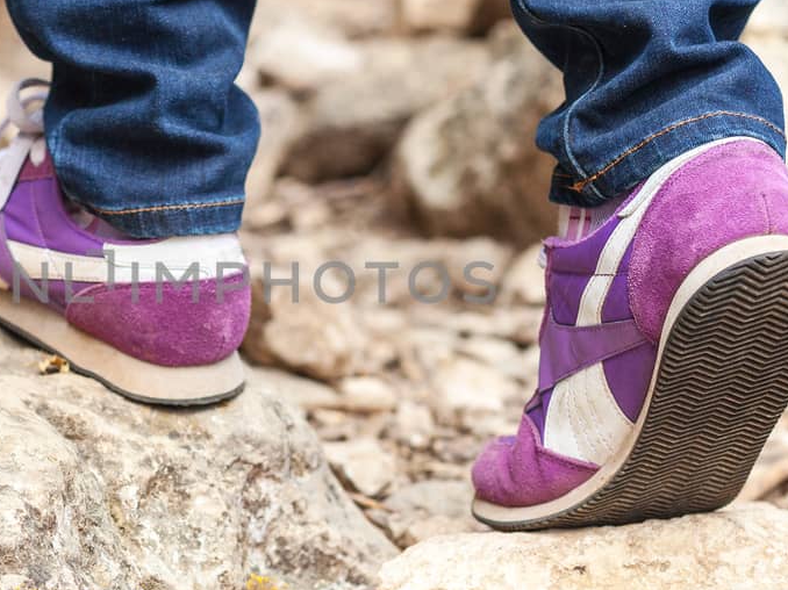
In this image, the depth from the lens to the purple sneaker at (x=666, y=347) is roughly eighty-one centimetres.
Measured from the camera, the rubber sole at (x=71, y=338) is one hundred two centimetres away.
